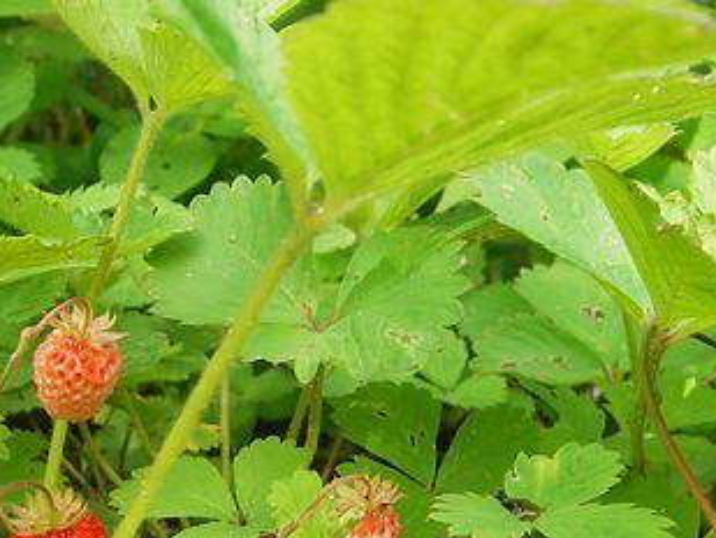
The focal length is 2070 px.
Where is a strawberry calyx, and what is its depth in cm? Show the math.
Location: (47, 513)
Opposite edges: (10, 522), (86, 504)
Size in the image = √((86 − 10)² + (522 − 504)²) = 78 px
Actual size ≈ 1.0 cm
Distance from the camera = focal length × actual size ÷ size in the image = 2070 × 1.0 ÷ 78 = 26.5 cm
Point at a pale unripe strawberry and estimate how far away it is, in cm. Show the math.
Location: (77, 365)
Opposite edges: (66, 420), (89, 309)
Size in the image = √((89 − 66)² + (420 − 309)²) = 113 px
Actual size ≈ 1.4 cm
Distance from the camera = focal length × actual size ÷ size in the image = 2070 × 1.4 ÷ 113 = 25.6 cm
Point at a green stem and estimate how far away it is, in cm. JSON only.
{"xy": [174, 444], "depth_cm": 25.0}
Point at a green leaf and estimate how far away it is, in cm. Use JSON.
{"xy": [684, 267], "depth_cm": 25.4}
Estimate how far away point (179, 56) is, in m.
0.267
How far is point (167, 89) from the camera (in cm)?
27.3
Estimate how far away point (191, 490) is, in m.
0.282
